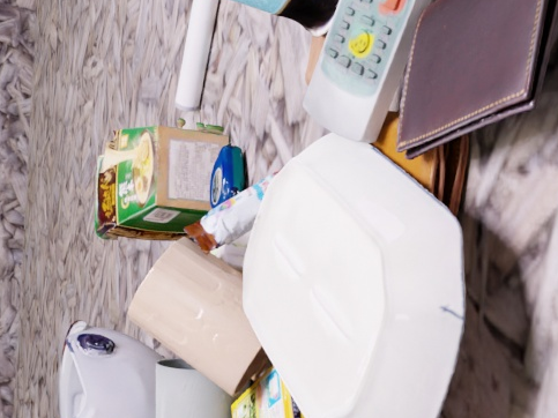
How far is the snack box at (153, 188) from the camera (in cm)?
104.2
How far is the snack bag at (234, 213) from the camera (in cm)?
82.6
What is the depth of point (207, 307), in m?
0.801
